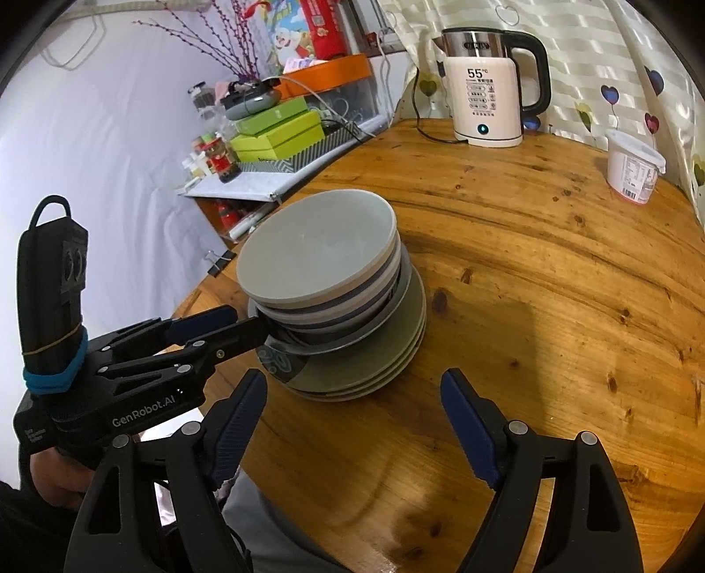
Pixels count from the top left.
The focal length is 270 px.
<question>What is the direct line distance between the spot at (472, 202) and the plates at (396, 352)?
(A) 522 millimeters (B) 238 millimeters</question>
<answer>B</answer>
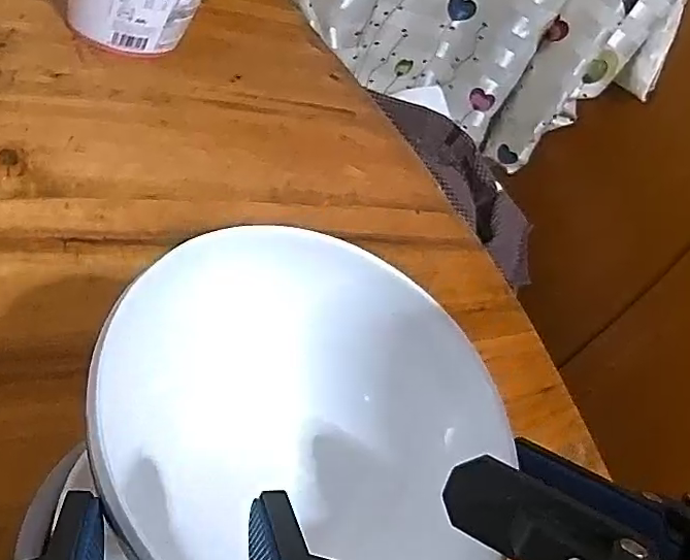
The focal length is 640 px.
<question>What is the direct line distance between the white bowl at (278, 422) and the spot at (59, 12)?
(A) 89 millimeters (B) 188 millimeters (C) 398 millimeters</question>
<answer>C</answer>
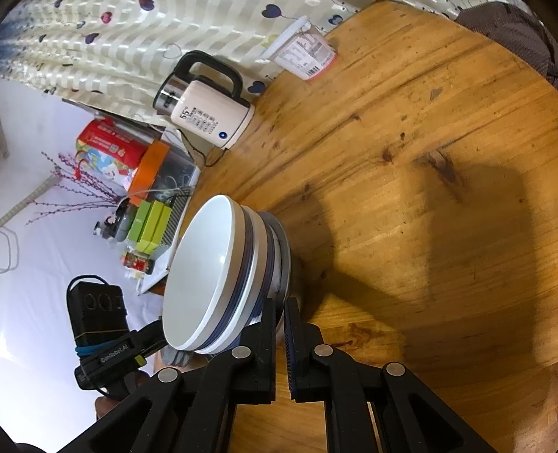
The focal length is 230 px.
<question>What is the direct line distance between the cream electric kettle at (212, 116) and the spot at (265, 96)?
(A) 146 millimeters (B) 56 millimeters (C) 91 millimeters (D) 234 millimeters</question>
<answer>A</answer>
